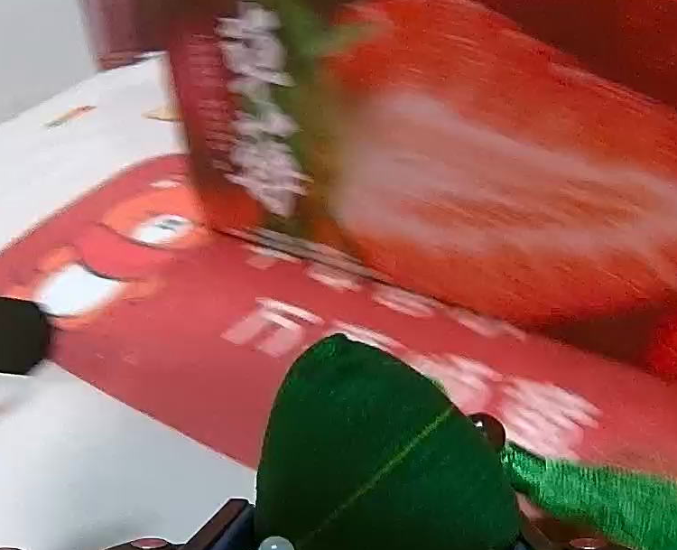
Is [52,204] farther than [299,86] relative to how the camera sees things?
Yes

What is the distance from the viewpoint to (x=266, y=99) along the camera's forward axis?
0.263 metres

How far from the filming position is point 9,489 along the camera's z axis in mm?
206

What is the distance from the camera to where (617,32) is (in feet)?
0.540

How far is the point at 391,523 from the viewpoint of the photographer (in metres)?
0.111

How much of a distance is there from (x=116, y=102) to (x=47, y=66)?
76.1 cm

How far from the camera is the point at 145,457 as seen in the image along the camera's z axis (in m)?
0.214

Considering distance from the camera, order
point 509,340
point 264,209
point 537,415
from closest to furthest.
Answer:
point 537,415, point 509,340, point 264,209

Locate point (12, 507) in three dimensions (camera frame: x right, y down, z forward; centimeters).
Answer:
(-11.2, 7.5, 19.9)

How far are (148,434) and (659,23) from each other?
205 millimetres

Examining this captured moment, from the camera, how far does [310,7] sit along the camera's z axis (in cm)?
22.5

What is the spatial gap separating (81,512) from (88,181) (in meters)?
0.274

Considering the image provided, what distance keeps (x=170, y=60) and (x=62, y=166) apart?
20.6 cm

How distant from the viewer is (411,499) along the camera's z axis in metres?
0.110

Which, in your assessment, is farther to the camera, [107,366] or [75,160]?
[75,160]

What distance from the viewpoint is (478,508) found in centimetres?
11.1

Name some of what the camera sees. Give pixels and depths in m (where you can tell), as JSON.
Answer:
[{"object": "green stuffed sachet", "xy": [384, 482], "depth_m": 0.110}, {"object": "tassel", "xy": [627, 509]}]

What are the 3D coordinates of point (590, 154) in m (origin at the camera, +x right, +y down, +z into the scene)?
(0.075, -0.037, 0.190)
